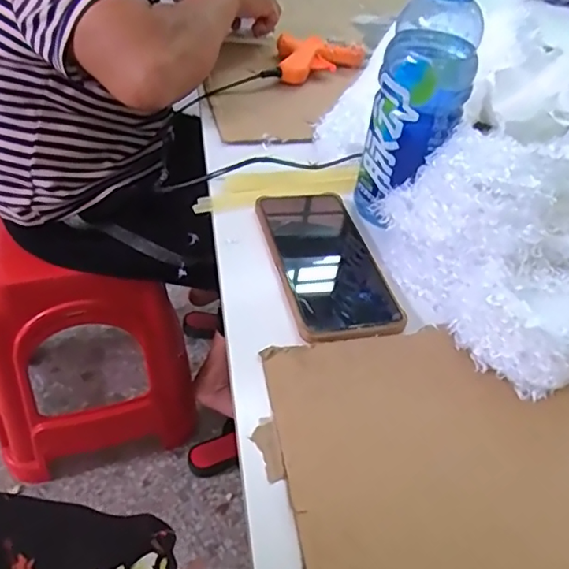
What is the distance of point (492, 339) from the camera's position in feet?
1.218

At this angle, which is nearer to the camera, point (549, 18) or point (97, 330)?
point (549, 18)

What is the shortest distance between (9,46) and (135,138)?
20.7 centimetres

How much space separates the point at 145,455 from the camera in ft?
3.827

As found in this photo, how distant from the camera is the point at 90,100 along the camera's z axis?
752 mm

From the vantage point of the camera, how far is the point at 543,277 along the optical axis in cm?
40.4

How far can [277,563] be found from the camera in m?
0.281

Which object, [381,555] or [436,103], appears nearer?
[381,555]

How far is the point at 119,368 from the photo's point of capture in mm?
1348

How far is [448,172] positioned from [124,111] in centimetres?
53.3

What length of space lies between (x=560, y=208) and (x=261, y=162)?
0.258 m

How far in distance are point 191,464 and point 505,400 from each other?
0.897 meters

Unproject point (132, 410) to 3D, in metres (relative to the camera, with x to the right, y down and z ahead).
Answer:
(-0.290, 0.242, 1.069)

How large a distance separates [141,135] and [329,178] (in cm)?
41.2

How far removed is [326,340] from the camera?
0.387m

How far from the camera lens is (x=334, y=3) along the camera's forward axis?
1.051 meters

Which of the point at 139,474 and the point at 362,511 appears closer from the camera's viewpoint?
the point at 362,511

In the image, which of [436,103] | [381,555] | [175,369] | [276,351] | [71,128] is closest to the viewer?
[381,555]

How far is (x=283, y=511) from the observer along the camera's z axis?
0.300 meters

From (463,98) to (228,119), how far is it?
277mm

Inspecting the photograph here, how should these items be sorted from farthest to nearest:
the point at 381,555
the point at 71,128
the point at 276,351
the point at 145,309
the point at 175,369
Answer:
the point at 175,369
the point at 145,309
the point at 71,128
the point at 276,351
the point at 381,555

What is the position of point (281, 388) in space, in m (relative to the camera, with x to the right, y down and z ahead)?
(-0.002, 0.066, 0.356)

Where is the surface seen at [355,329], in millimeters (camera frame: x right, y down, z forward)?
(50, 32, 391)
